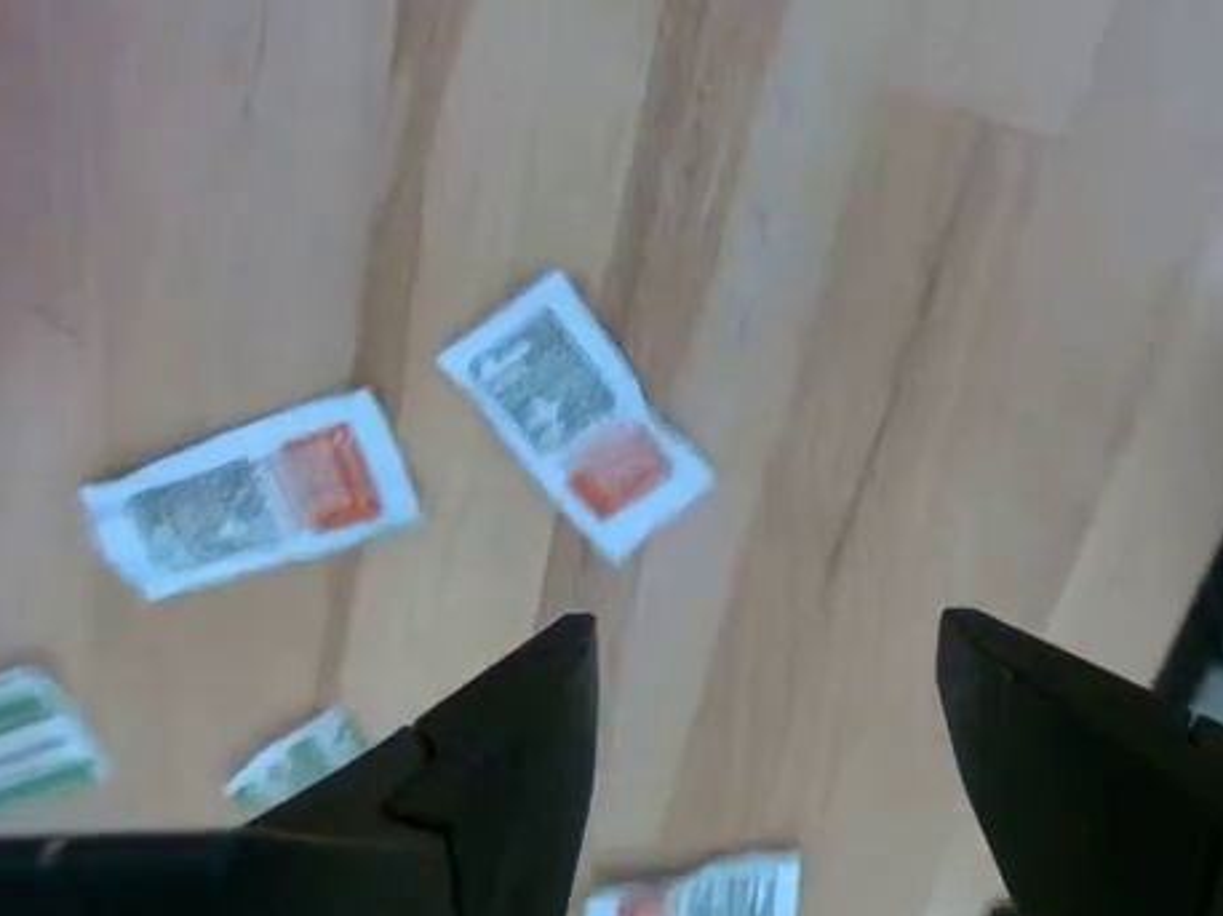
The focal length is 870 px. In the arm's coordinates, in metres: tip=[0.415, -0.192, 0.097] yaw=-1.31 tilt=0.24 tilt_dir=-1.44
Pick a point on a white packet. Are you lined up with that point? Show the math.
White packet: at (543, 369)
Spot straight below the gripper: (634, 429)
Error right in the image: about -0.019 m
Error up in the image: about 0.014 m
Image right, in the arm's axes = (cos(yaw), sin(yaw)) = (cos(-1.31), sin(-1.31)) = (0.258, -0.966)
Image up, in the arm's axes = (-sin(yaw), cos(yaw)) = (0.966, 0.258)
Move = error right * image right + error up * image up = -0.019 * (0.258, -0.966) + 0.014 * (0.966, 0.258) = (0.009, 0.022) m
New position = tip + move = (0.415, -0.192) + (0.009, 0.022) = (0.424, -0.170) m
Distance to move = sqrt(0.009^2 + 0.022^2) = 0.024 m
Lined up (within 0.02 m)? 0.024 >= 0.02, so no
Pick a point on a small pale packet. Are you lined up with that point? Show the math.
Small pale packet: at (719, 909)
Spot straight below the gripper: (634, 429)
Error right in the image: about 0.020 m
Error up in the image: about -0.148 m
Image right, in the arm's axes = (cos(yaw), sin(yaw)) = (cos(-1.31), sin(-1.31)) = (0.258, -0.966)
Image up, in the arm's axes = (-sin(yaw), cos(yaw)) = (0.966, 0.258)
Move = error right * image right + error up * image up = 0.020 * (0.258, -0.966) + (-0.148) * (0.966, 0.258) = (-0.138, -0.058) m
New position = tip + move = (0.415, -0.192) + (-0.138, -0.058) = (0.277, -0.250) m
Distance to move = sqrt((-0.138)^2 + (-0.058)^2) = 0.150 m
Lined up (within 0.02 m)? 0.150 >= 0.02, so no
